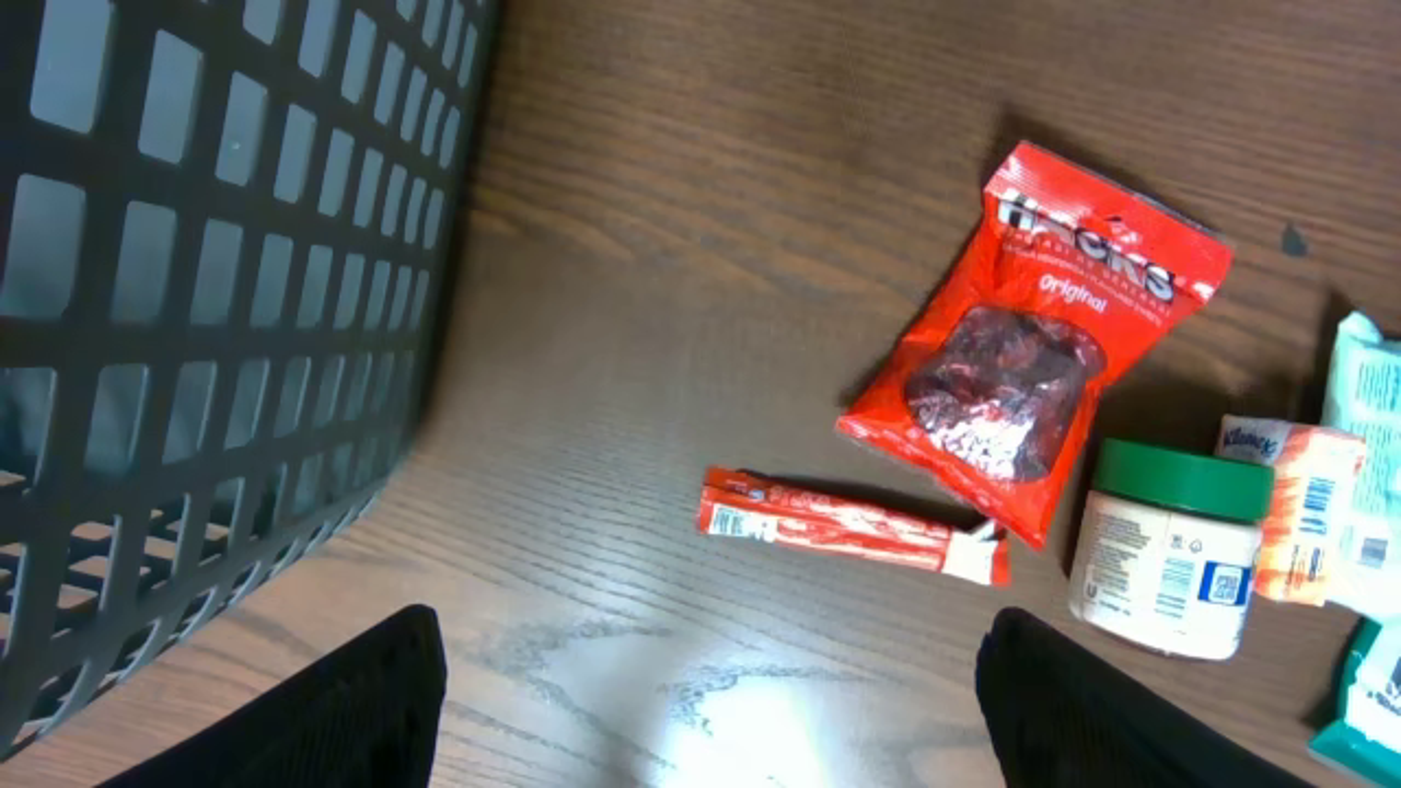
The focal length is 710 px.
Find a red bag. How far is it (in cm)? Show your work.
Position in the image: (1086, 270)
Edges: (945, 484), (1129, 193)
Apparent size = √((1129 − 945)² + (484 − 193)²) = 344 px
True size ≈ 15.4 cm
Distance = focal length × true size / apparent size = 710 × 15.4 / 344 = 31.8 cm
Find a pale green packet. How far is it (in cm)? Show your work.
Position in the image: (1364, 371)
Edges: (1361, 316), (1361, 611)
Apparent size = 611 − 316 = 295 px
True size ≈ 13.8 cm
Distance = focal length × true size / apparent size = 710 × 13.8 / 295 = 33.2 cm
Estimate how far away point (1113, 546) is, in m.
0.304
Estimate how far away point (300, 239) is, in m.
0.210
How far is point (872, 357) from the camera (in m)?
0.354
